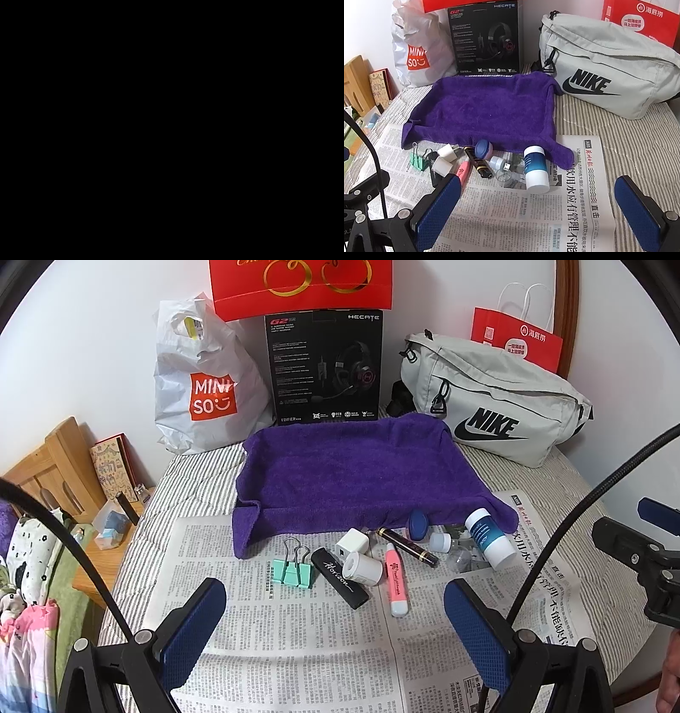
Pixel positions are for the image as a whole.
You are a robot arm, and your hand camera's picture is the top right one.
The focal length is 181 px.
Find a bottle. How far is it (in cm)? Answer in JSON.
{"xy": [536, 169], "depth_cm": 27.3}
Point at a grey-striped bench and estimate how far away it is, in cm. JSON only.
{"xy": [652, 159], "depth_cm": 32.1}
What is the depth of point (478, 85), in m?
0.47
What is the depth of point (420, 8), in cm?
36.2
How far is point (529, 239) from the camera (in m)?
0.22
